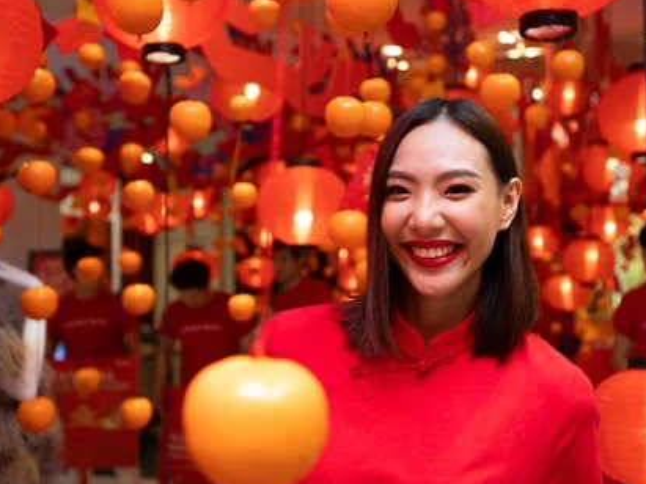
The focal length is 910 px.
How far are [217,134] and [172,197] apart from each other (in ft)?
13.9

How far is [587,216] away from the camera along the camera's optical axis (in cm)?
442

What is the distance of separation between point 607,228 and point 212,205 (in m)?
2.32

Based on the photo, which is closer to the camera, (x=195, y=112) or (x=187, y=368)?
(x=195, y=112)

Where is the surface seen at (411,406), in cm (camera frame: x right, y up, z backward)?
(12, -23, -124)

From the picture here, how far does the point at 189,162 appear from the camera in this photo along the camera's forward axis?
5378 millimetres

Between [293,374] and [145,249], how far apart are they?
366 inches

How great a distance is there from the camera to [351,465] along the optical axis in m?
1.21

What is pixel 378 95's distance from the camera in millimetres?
2223

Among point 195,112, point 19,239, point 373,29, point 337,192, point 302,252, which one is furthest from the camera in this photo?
point 19,239

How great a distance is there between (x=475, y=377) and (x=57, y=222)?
758cm

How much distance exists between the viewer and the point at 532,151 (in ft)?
14.8

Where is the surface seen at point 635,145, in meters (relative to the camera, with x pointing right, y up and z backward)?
(0.92, 0.29, -2.66)

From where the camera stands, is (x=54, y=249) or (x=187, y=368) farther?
(x=54, y=249)

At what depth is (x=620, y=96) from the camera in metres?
2.60

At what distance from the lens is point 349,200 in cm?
204

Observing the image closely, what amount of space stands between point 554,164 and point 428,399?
131 inches

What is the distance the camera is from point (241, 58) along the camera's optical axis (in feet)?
8.49

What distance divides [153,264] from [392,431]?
28.2 ft

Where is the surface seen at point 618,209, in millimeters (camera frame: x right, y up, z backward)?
(1455, 159, -4425)

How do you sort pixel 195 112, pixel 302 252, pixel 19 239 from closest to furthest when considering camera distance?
1. pixel 195 112
2. pixel 302 252
3. pixel 19 239

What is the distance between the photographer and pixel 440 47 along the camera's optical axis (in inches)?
172
